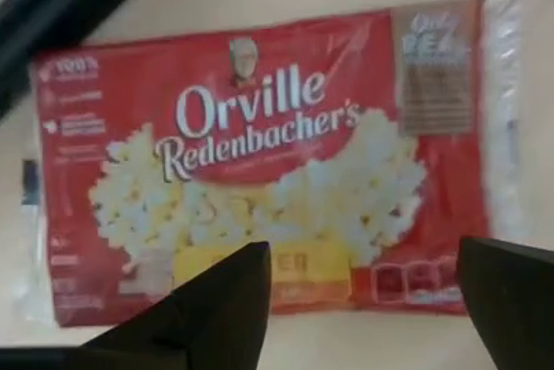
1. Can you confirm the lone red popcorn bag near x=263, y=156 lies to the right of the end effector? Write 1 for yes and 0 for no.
0
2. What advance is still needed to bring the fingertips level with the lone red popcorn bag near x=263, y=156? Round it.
Around 3 inches.
